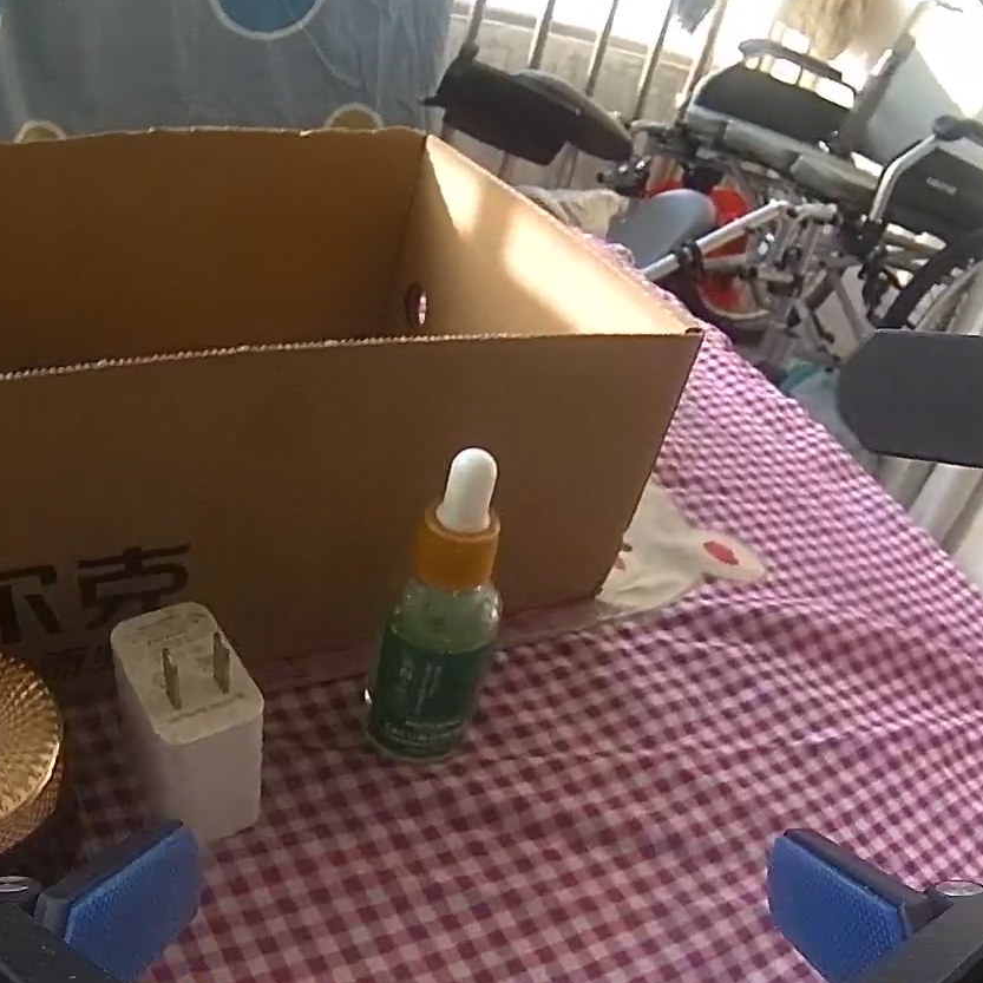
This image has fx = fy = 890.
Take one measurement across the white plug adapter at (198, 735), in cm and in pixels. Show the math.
True size ≈ 6.0 cm
Endpoints: (170, 606), (222, 839)
Size in pixels = √((222 − 170)² + (839 − 606)²) = 239 px
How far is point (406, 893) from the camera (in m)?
0.220
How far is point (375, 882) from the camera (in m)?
0.221
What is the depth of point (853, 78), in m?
1.429
